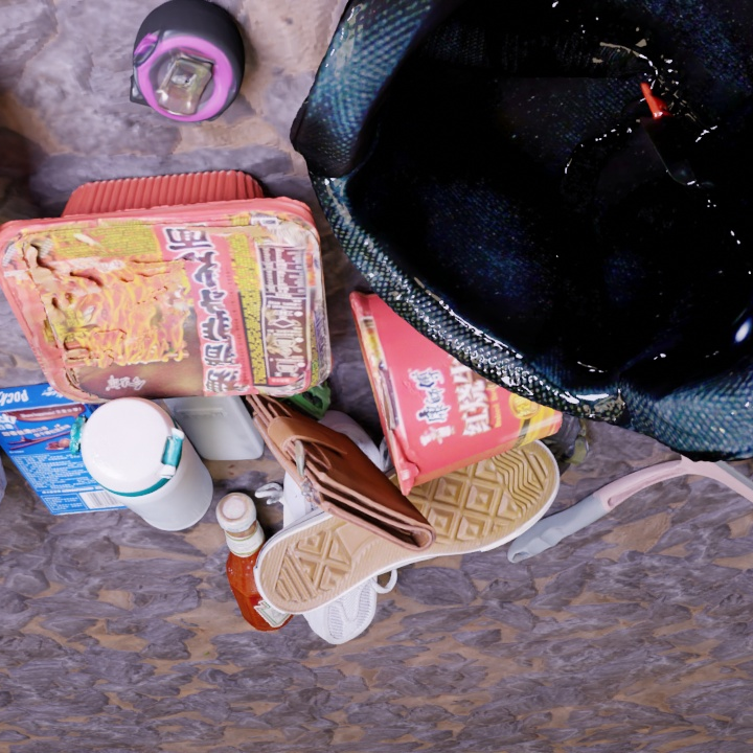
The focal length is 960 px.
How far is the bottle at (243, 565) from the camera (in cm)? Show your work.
Edge pixels: (227, 493), (270, 631)
True size across the view ≈ 13.5 cm
Size in the image = √((270 − 227)² + (631 − 493)²) = 145 px
Distance from the camera = focal length × true size / size in the image = 960 × 13.5 / 145 = 89.4 cm
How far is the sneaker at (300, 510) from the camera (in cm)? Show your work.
Edge pixels: (338, 411), (328, 642)
True size across the view ≈ 20.0 cm
Size in the image = √((338 − 328)² + (642 − 411)²) = 231 px
Distance from the camera = focal length × true size / size in the image = 960 × 20.0 / 231 = 83.1 cm
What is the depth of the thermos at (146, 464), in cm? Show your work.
Edge pixels: (95, 409), (202, 517)
True size across the view ≈ 10.8 cm
Size in the image = √((202 − 95)² + (517 − 409)²) = 152 px
Distance from the camera = focal length × true size / size in the image = 960 × 10.8 / 152 = 68.2 cm
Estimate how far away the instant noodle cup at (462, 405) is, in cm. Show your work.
Edge pixels: (356, 291), (432, 480)
True size across the view ≈ 13.2 cm
Size in the image = √((432 − 356)² + (480 − 291)²) = 204 px
Distance from the camera = focal length × true size / size in the image = 960 × 13.2 / 204 = 62.1 cm
